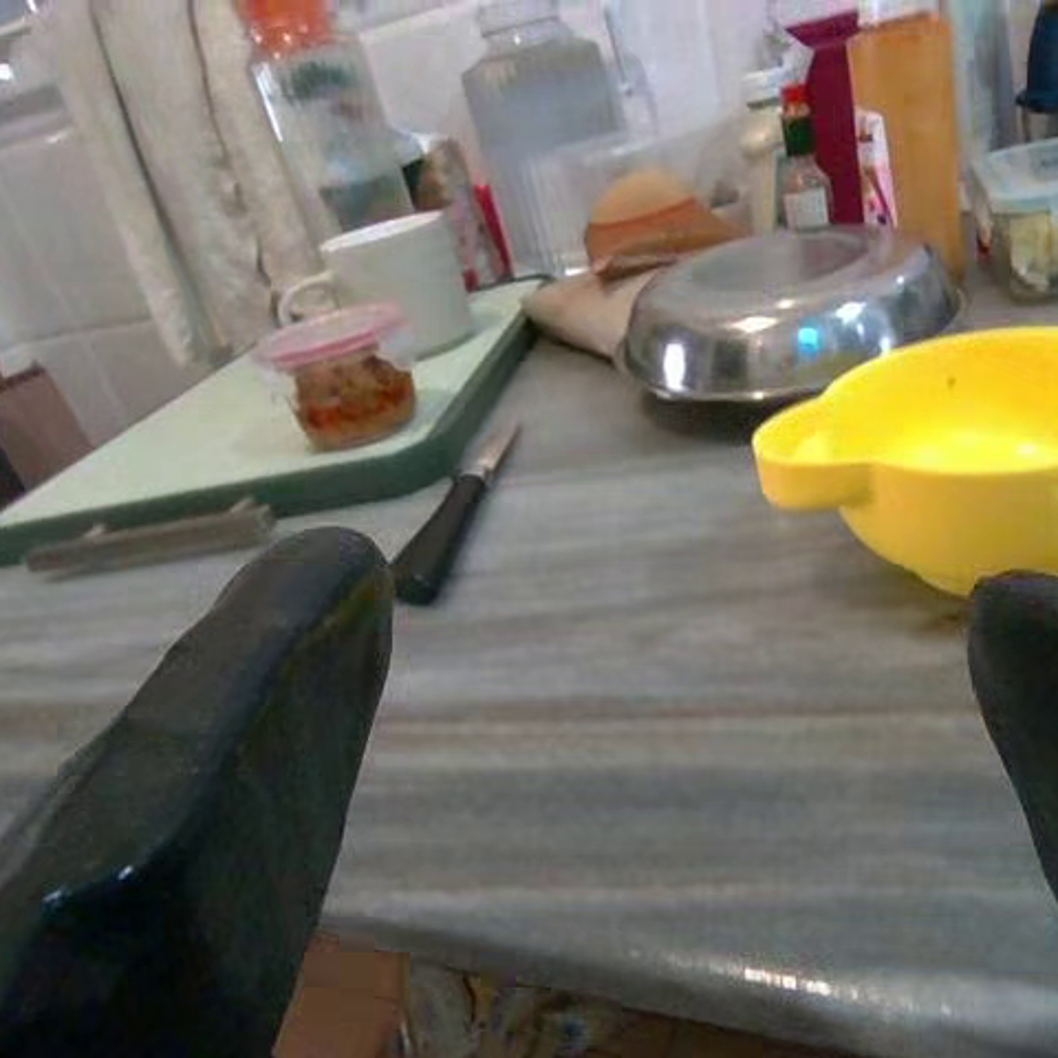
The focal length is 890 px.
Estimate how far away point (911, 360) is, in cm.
30.4
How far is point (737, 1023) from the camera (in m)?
0.18
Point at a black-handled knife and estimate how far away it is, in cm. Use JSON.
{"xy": [424, 563], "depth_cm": 34.8}
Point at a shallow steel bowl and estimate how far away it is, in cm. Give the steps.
Pixel: (761, 318)
Opposite edges: (620, 351), (951, 278)
Size in the image = √((951 - 620)² + (351 - 278)²) = 339 px
Physical size ≈ 16.1 cm
Depth = focal length · physical size / size in the image = 890 · 16.1 / 339 = 42.3 cm
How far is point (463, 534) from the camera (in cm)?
38.1
